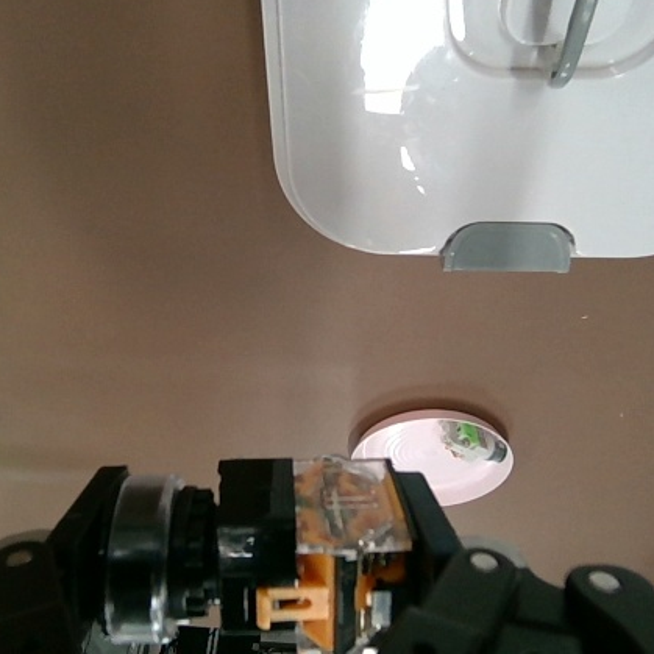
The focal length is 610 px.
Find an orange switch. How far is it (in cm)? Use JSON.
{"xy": [316, 603], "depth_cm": 12.0}
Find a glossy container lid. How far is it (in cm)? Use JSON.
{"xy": [422, 77], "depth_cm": 25.6}
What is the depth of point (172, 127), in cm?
44.2
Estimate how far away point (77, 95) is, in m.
0.43
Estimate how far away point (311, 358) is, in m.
0.61
